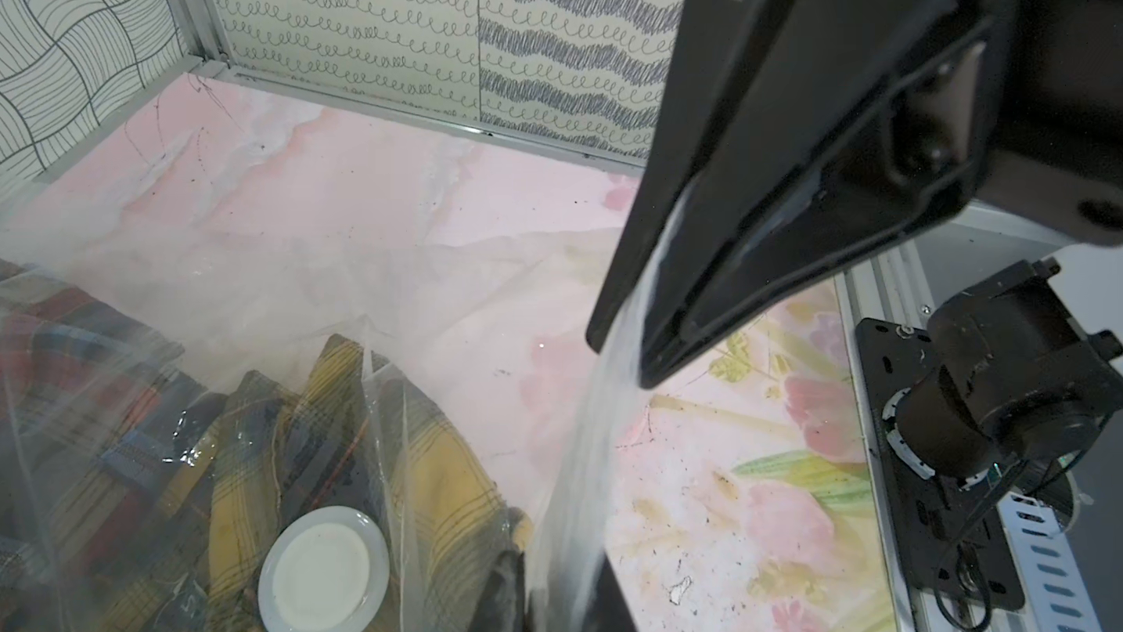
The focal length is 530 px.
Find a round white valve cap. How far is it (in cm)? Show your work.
Position in the image: (324, 585)
Edge pixels: (265, 559), (382, 602)
Apparent size = √((382 − 265)² + (602 − 559)²) = 125 px
True size ≈ 5.8 cm
Depth = focal length × true size / apparent size = 530 × 5.8 / 125 = 24.6 cm
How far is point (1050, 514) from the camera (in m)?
0.370
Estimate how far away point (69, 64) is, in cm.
49.0
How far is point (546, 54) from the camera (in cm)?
56.9
